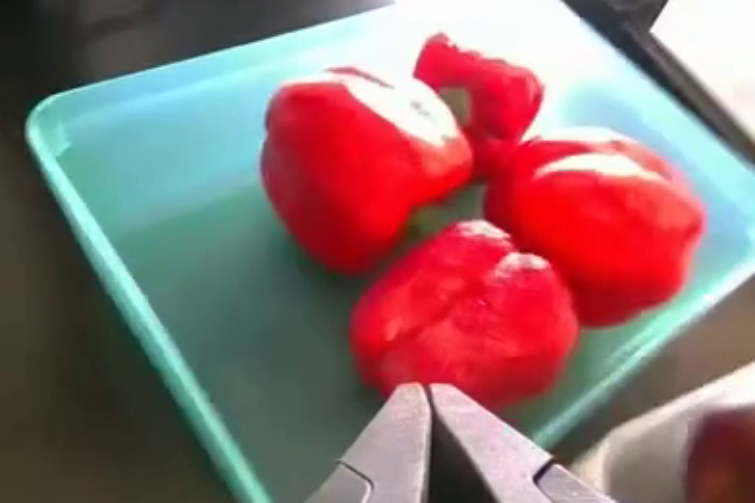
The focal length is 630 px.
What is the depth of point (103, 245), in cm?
25.3
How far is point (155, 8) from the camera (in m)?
0.346
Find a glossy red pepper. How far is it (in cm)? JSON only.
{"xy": [366, 151], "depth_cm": 24.3}
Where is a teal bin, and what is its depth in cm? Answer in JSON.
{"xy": [147, 137], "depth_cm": 29.4}
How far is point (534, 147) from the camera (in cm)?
27.3
